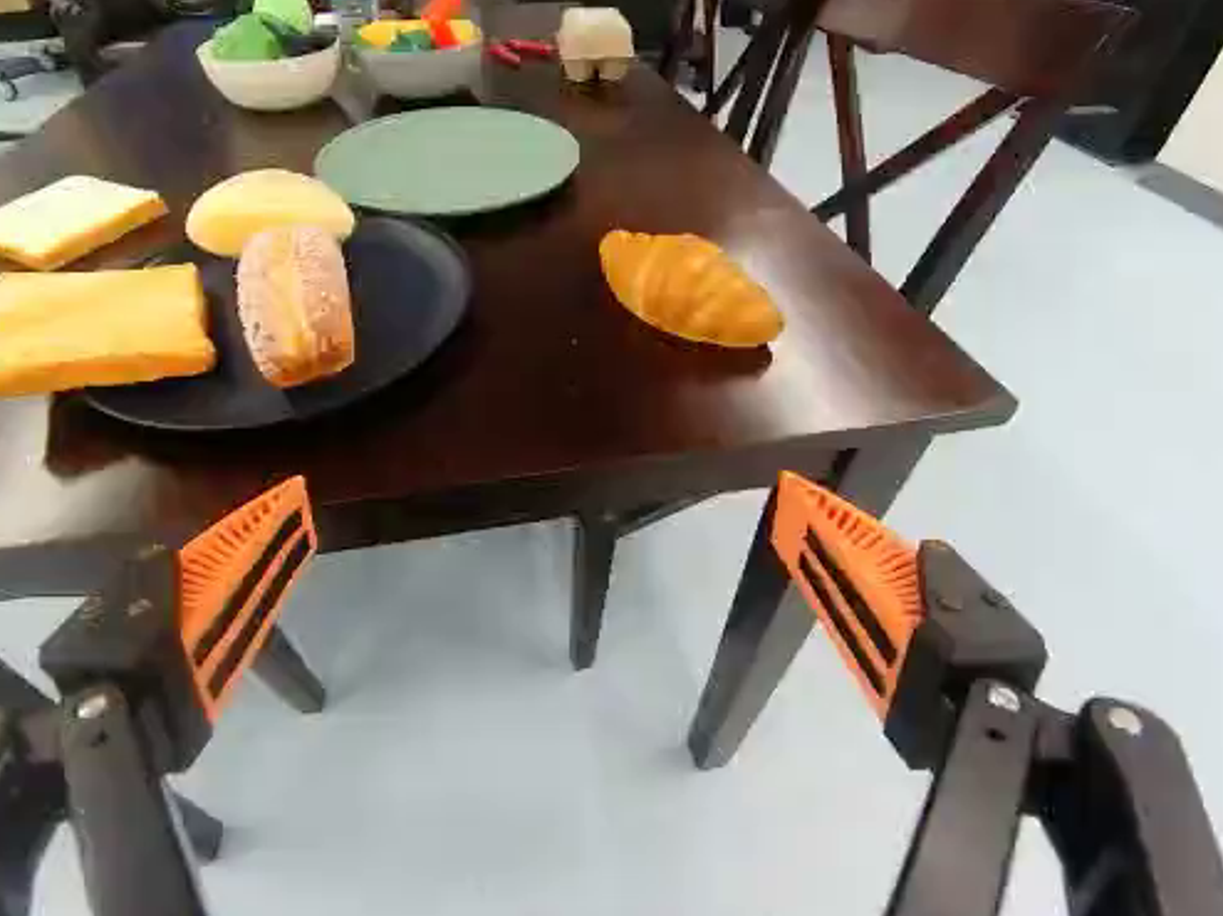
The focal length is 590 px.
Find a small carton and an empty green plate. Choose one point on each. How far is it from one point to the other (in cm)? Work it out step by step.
Small carton: at (597, 40), depth ~ 75.2 cm
Empty green plate: at (451, 159), depth ~ 56.6 cm
Difference in the image plane ~ 27.1 cm
Depth difference = 75.2 - 56.6 = 18.6 cm
Straight-line distance = sqrt(difference in the image plane**2 + depth difference**2) = sqrt(27.1**2 + 18.6**2) = 32.9 cm
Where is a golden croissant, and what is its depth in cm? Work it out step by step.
Location: (696, 290)
Edge pixels: (602, 274), (776, 301)
Span in the image = sqrt((776 - 602)**2 + (301 - 274)**2) = 176 px
Physical span ~ 11.2 cm
Distance = focal length * physical span / span in the image = 590 * 11.2 / 176 = 37.5 cm
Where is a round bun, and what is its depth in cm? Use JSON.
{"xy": [268, 206], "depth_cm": 40.1}
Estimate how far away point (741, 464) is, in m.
0.322
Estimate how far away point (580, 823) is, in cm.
72.5
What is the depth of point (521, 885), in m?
0.679
